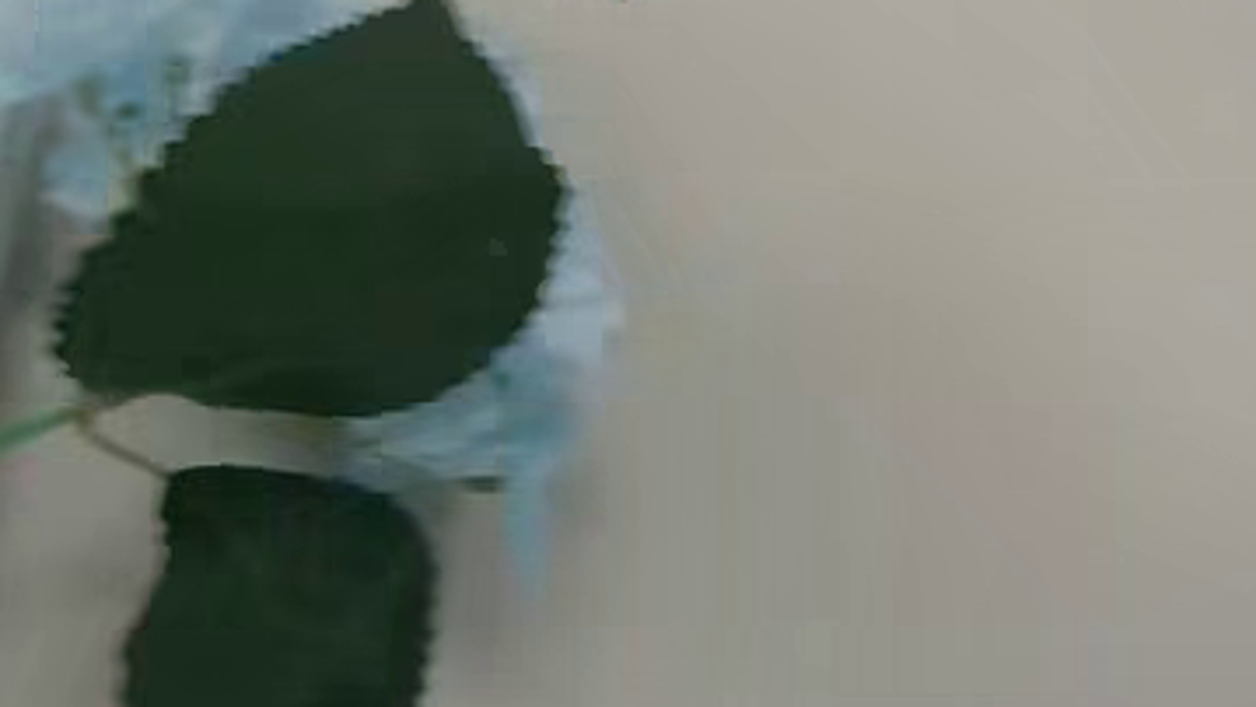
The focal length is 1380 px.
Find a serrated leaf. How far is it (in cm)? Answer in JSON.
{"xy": [379, 215], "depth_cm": 24.5}
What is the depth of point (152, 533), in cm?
31.1
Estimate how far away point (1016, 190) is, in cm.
45.8
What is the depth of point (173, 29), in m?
0.303
